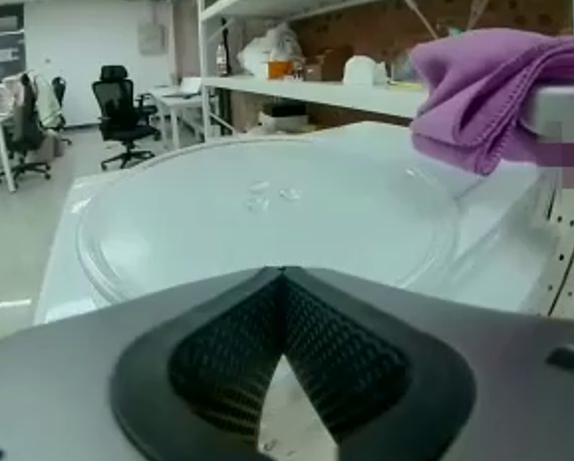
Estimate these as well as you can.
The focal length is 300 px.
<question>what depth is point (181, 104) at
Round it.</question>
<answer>272 cm, roughly.</answer>
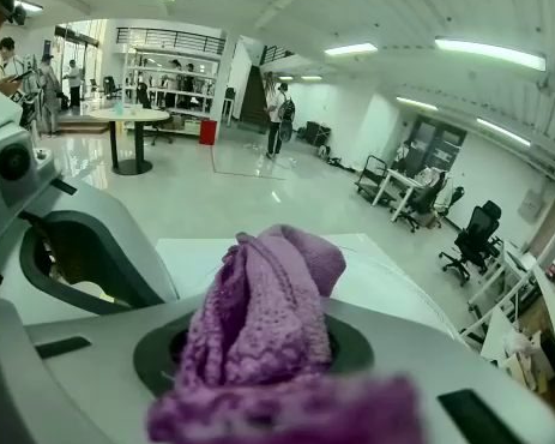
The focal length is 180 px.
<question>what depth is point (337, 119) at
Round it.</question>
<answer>490 cm, roughly.</answer>
